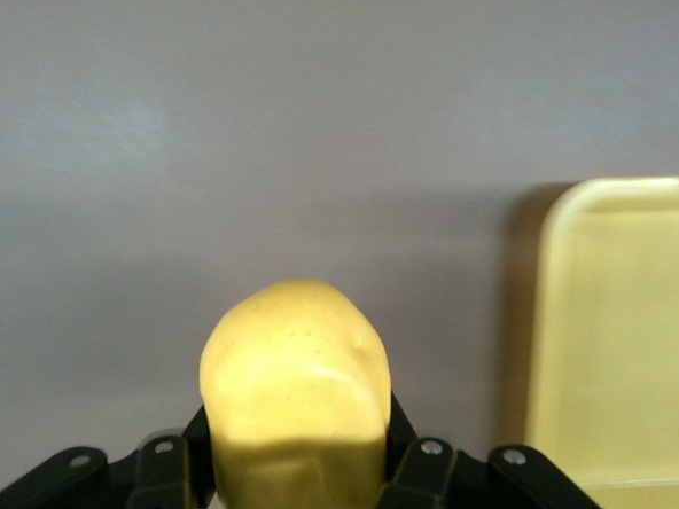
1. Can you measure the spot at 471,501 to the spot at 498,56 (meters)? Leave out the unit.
0.262
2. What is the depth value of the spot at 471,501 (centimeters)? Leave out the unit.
10.4
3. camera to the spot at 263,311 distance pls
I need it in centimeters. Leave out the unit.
13.3
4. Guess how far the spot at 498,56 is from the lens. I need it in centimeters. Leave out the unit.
27.9
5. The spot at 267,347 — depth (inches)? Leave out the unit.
4.8
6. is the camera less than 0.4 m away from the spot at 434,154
Yes
